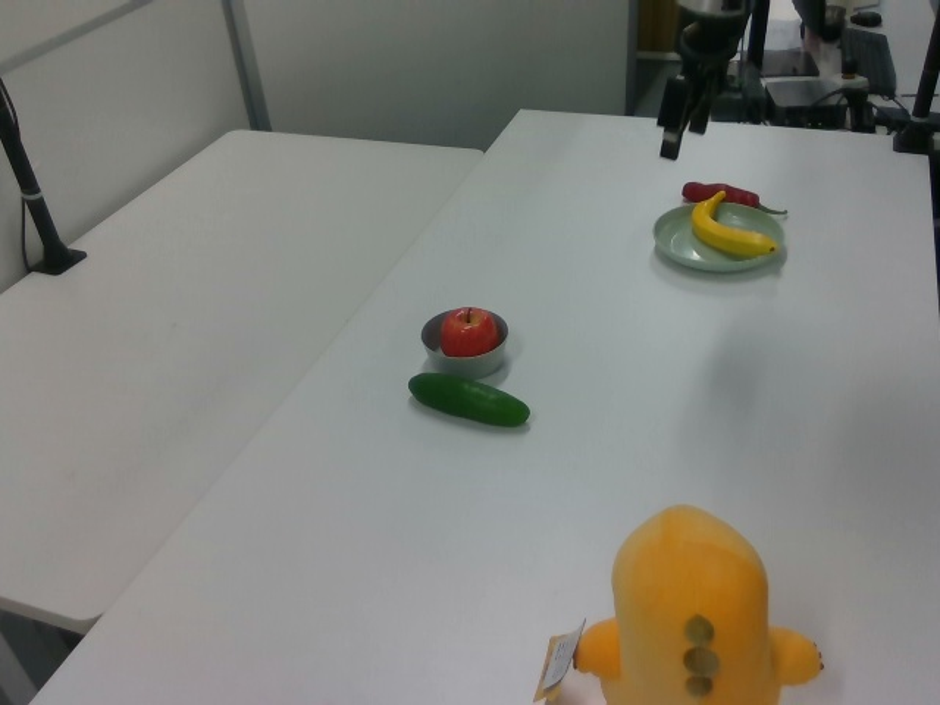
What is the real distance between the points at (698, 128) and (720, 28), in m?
0.169
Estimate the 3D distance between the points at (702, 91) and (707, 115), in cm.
8.9
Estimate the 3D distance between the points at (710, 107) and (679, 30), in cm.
13.3
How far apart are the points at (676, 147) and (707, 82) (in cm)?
8.0
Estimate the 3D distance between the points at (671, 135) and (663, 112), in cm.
4.2
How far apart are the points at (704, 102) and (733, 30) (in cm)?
13.3
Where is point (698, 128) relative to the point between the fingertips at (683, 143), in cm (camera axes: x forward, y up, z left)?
2.6, 2.5, -2.5
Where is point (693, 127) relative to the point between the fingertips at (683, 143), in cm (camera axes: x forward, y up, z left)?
2.8, 2.7, -2.0
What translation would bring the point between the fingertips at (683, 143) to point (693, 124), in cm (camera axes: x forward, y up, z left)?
2.6, 3.1, -1.9
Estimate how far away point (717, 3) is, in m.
0.973
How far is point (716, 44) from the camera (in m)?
1.006
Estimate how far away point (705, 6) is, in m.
0.979
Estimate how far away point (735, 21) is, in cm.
101.0
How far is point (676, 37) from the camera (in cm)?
103.5
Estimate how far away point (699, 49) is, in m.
1.013
